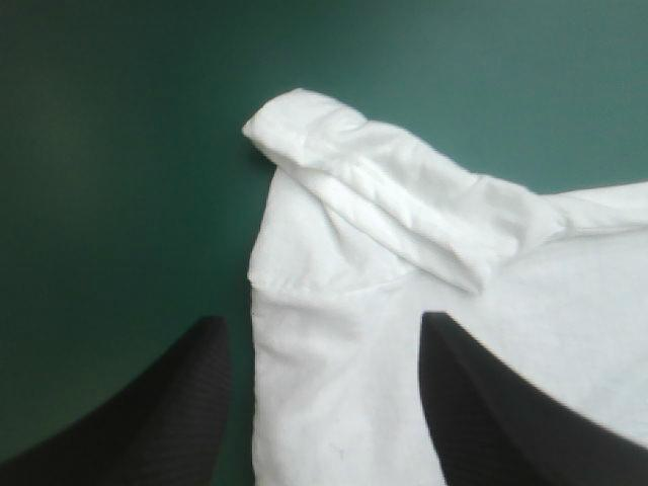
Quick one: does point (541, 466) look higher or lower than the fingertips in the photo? Point (541, 466) is lower in the photo.
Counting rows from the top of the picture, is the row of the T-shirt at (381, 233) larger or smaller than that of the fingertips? The row number is smaller for the T-shirt at (381, 233).
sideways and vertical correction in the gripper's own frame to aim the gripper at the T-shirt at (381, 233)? Go 34 millimeters to the right and 35 millimeters down.
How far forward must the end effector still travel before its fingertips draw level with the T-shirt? I'd say 157 millimeters.
